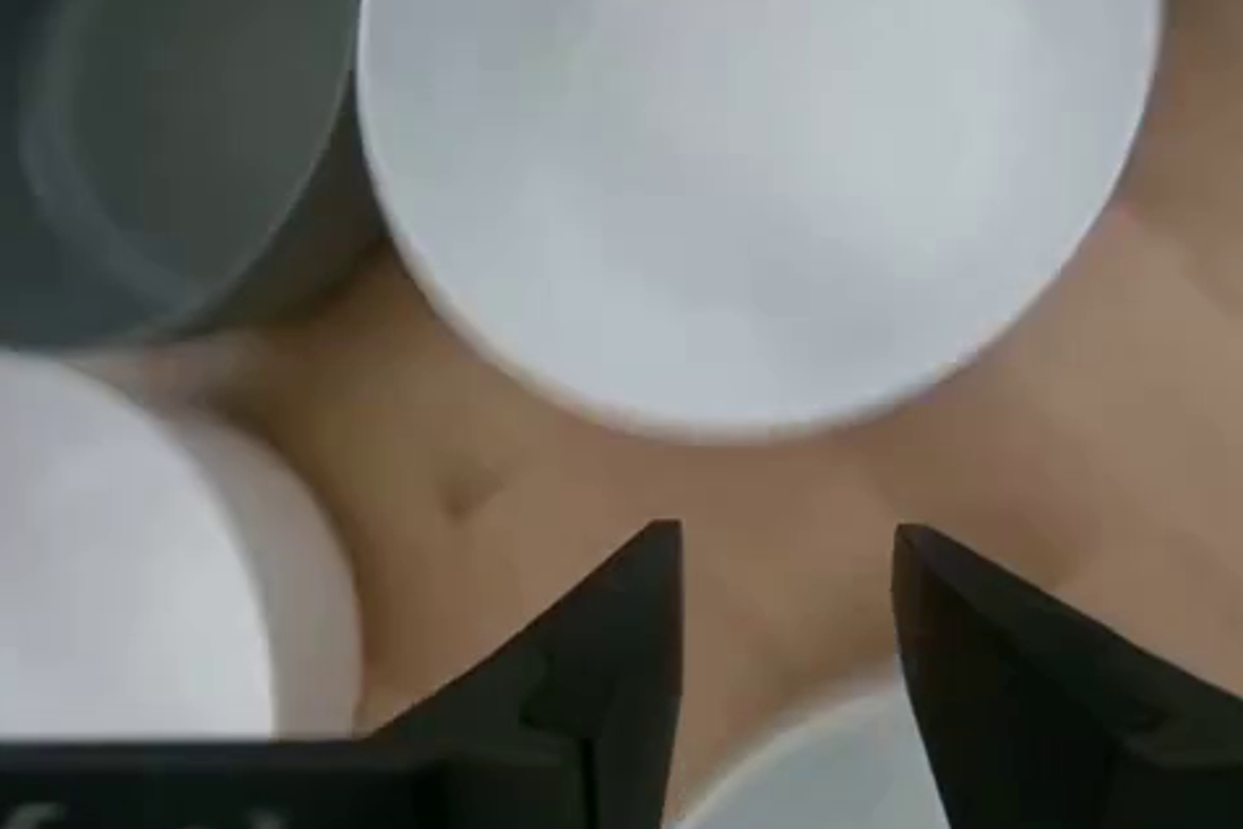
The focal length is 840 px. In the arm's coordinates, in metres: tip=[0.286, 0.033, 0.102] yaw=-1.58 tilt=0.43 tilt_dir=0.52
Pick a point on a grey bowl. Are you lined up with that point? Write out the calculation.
Grey bowl: at (134, 196)
Going straight down, the gripper lands at: (867, 494)
Offset right in the picture ≈ -0.223 m
Offset up in the picture ≈ 0.088 m
Picture right, in the arm's axes = (cos(yaw), sin(yaw)) = (cos(-1.58), sin(-1.58)) = (-0.009, -1.000)
Picture up, in the arm's axes = (-sin(yaw), cos(yaw)) = (1.000, -0.009)
Move = offset right * picture right + offset up * picture up = -0.223 * (-0.009, -1.000) + 0.088 * (1.000, -0.009) = (0.090, 0.222) m
New position = tip + move = (0.286, 0.033) + (0.090, 0.222) = (0.376, 0.255) m
Length of the move = sqrt(0.090^2 + 0.222^2) = 0.240 m
Lined up (within 0.02 m)? 0.240 >= 0.02, so no
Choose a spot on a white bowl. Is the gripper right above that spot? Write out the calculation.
White bowl: at (746, 157)
Going straight down, the gripper lands at: (867, 494)
Offset right in the picture ≈ -0.032 m
Offset up in the picture ≈ 0.089 m
Picture right, in the arm's axes = (cos(yaw), sin(yaw)) = (cos(-1.58), sin(-1.58)) = (-0.009, -1.000)
Picture up, in the arm's axes = (-sin(yaw), cos(yaw)) = (1.000, -0.009)
Move = offset right * picture right + offset up * picture up = -0.032 * (-0.009, -1.000) + 0.089 * (1.000, -0.009) = (0.089, 0.031) m
New position = tip + move = (0.286, 0.033) + (0.089, 0.031) = (0.375, 0.064) m
Length of the move = sqrt(0.089^2 + 0.031^2) = 0.094 m
Lined up (within 0.02 m)? 0.094 >= 0.02, so no
